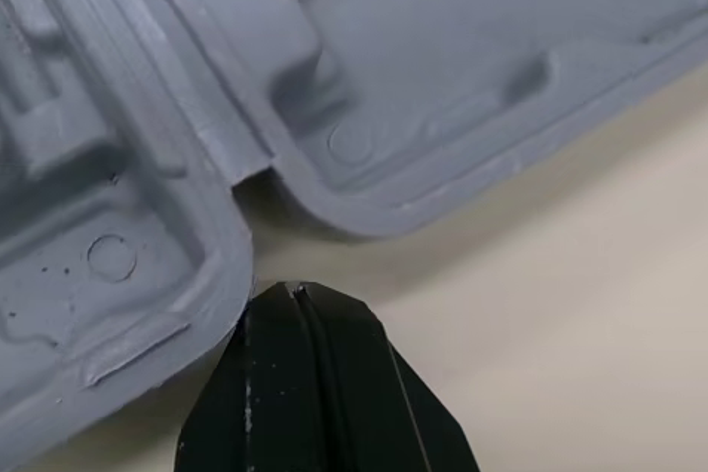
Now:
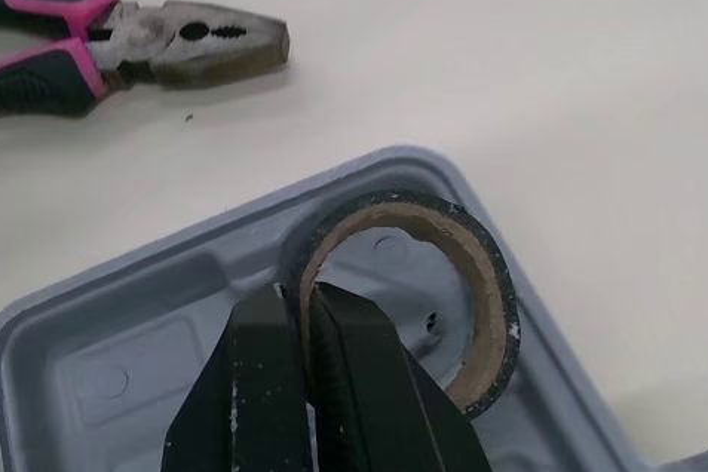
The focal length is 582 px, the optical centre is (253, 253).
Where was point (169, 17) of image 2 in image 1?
out of view
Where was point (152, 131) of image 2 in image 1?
out of view
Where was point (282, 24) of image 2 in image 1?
out of view
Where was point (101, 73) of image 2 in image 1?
out of view
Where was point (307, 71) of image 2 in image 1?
out of view
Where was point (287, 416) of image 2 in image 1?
on the gripper
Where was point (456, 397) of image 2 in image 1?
on the gripper
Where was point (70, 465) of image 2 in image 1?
out of view
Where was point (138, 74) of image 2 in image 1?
out of view
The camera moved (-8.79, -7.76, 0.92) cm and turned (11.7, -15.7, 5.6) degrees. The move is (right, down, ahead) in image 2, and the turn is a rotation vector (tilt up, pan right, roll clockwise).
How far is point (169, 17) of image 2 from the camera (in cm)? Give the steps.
Same point in image 1: out of view, so can't triangulate
Depth by eye ~ 17.4 cm
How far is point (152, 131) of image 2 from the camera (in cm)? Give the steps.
Same point in image 1: out of view, so can't triangulate
Depth by eye ~ 17.5 cm
